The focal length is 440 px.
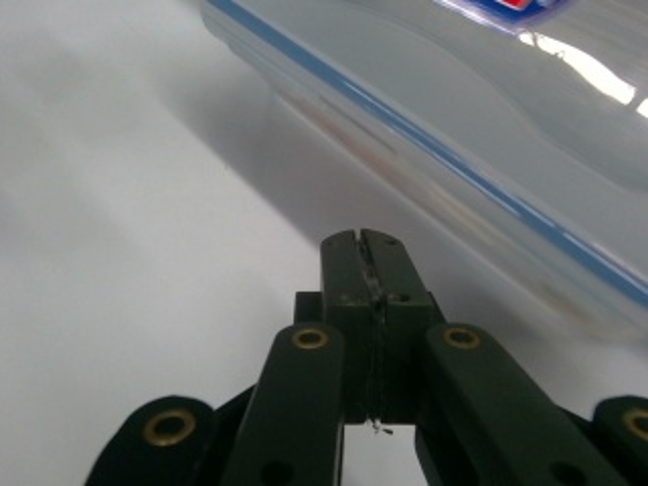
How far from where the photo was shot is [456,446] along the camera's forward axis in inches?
2.54

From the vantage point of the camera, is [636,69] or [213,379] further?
[636,69]

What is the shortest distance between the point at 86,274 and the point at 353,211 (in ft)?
0.347

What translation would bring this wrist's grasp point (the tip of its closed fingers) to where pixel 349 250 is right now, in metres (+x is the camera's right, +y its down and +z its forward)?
(-0.002, -0.005, -0.011)

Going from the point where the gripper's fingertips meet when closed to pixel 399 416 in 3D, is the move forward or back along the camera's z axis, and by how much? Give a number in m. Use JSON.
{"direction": "back", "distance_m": 0.034}

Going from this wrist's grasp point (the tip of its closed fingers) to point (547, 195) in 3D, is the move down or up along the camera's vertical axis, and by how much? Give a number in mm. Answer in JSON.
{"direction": "up", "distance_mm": 25}

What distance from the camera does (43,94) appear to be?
0.707ft

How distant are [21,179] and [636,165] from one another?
261 mm

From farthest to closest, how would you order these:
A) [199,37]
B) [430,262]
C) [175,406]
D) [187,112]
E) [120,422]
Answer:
[199,37]
[187,112]
[430,262]
[120,422]
[175,406]

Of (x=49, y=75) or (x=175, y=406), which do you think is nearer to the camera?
(x=175, y=406)

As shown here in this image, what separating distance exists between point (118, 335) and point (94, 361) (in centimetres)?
1.1

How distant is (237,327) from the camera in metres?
0.154

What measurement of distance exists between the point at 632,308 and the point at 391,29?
170 millimetres

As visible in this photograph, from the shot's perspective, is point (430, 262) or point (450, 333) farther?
point (430, 262)

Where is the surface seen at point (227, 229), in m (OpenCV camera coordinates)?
(-0.038, -0.005, 0.174)

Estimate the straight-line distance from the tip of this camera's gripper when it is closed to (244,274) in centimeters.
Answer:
6.5

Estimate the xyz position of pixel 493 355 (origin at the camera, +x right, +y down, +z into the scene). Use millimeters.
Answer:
(26, 18, 69)

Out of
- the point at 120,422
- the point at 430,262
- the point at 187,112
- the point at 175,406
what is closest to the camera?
the point at 175,406

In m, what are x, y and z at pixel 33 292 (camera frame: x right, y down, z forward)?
(-0.109, 0.019, 0.163)

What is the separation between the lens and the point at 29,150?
19.7 cm

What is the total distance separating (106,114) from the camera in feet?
0.680

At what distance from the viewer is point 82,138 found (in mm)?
200

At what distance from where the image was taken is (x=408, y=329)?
7.8cm

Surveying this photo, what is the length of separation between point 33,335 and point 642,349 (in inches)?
8.20

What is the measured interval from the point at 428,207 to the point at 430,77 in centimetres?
7.3

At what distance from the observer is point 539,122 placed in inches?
7.64

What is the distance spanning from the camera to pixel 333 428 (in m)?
0.055
